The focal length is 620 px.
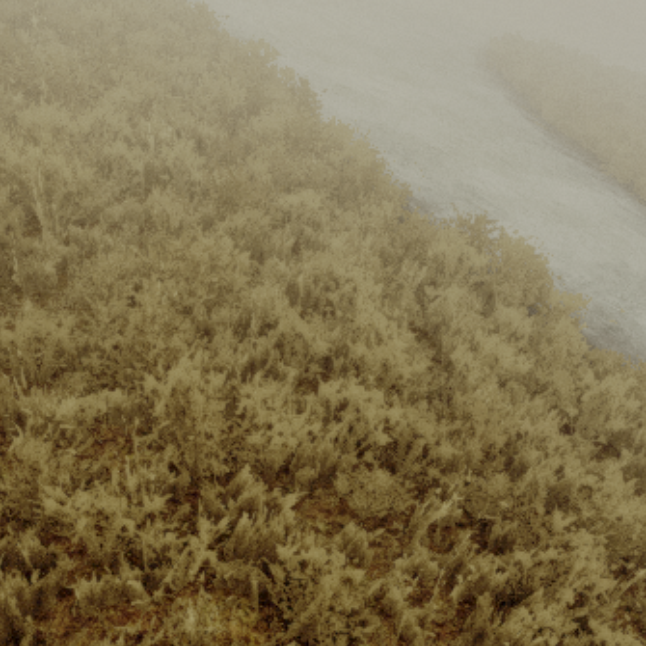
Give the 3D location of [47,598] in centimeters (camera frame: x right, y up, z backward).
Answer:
(-137, -139, -304)

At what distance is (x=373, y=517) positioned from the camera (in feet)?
13.4

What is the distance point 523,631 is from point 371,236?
470cm

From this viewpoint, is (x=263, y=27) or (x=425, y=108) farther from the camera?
(x=263, y=27)

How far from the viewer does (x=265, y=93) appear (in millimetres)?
10134

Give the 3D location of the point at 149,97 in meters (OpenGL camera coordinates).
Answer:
(-2.05, 2.64, -8.35)

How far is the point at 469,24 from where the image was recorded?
30164 millimetres

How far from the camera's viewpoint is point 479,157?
13.0 metres

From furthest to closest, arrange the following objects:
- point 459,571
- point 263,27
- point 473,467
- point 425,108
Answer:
point 263,27
point 425,108
point 473,467
point 459,571

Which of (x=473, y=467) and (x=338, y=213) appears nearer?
(x=473, y=467)

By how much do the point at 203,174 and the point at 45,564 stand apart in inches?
167

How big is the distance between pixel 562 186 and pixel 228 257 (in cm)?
993

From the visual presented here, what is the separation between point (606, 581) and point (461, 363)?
7.60 feet

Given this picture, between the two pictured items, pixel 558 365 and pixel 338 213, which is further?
pixel 338 213

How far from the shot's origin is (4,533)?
3384 mm

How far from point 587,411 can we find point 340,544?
2.93 meters

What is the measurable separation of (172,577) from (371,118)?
11.0 meters

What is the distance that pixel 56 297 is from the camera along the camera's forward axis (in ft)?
17.2

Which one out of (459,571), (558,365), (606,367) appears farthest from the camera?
(606,367)

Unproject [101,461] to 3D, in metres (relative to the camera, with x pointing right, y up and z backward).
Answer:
(-1.23, -0.80, -3.52)

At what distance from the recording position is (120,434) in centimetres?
418

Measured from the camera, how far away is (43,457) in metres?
3.22
